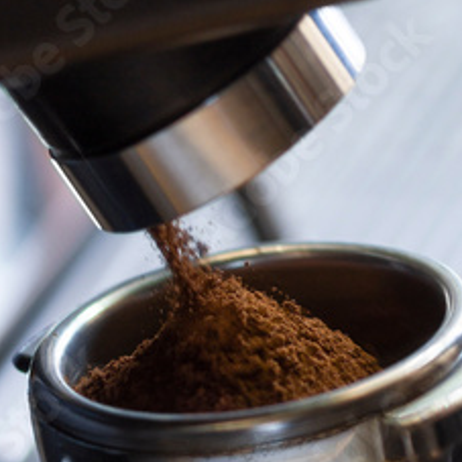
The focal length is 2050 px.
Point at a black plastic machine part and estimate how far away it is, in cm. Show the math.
Location: (135, 92)
Endpoints: (33, 125), (292, 27)
Size in the image = √((292 - 33)² + (125 - 27)²) = 277 px
Actual size ≈ 4.3 cm
Depth = focal length × actual size / size in the image = 2050 × 4.3 / 277 = 31.8 cm
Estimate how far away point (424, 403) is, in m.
0.327
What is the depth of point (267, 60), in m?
0.317
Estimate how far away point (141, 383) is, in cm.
34.6
